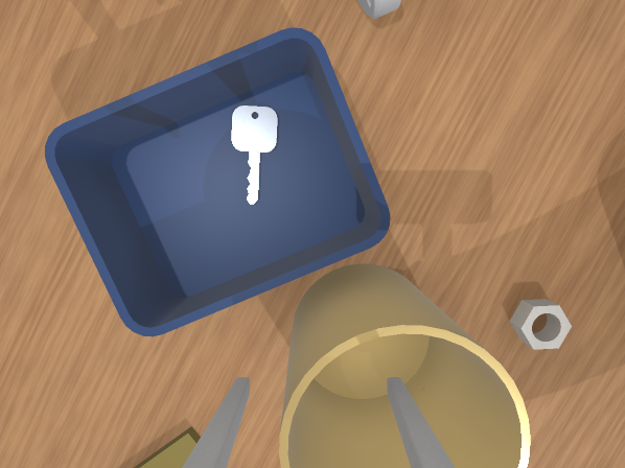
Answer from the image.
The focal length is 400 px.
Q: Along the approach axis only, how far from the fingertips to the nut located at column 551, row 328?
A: 11.1cm
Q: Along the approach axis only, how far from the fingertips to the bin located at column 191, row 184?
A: 11.0cm
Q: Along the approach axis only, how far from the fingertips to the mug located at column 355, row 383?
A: 11.0cm
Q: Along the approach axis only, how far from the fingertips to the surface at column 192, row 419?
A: 11.1cm
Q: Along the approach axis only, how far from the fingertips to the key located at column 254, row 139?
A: 10.9cm
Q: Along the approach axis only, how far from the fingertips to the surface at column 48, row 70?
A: 11.2cm
